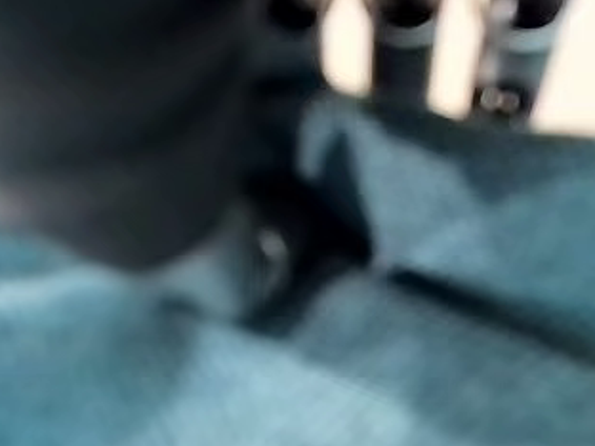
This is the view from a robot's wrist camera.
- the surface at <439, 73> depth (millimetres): 117
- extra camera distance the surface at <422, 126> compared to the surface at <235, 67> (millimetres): 24
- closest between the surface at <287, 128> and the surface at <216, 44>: surface at <216, 44>
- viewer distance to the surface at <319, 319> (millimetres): 90
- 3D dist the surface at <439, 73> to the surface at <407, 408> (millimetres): 68
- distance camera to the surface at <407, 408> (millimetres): 79
